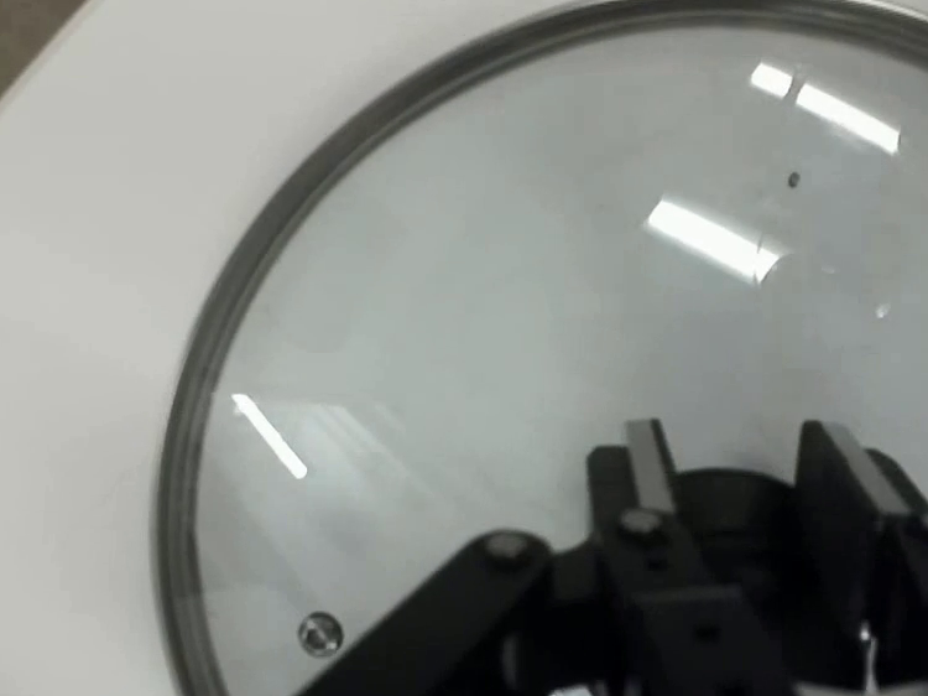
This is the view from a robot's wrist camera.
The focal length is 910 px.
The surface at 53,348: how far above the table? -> Its height is 0 inches.
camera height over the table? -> It's 8 inches up.
